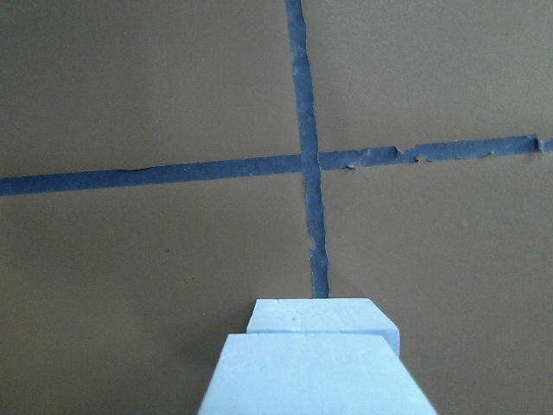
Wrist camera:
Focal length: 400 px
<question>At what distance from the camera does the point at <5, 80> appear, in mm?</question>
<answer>214</answer>
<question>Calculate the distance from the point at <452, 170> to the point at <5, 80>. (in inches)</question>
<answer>9.6</answer>
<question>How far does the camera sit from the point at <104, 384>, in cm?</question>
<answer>21.1</answer>
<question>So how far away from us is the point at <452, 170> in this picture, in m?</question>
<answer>0.215</answer>
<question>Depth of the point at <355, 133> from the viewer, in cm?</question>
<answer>21.5</answer>
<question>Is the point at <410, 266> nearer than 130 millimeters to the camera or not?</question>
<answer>No</answer>
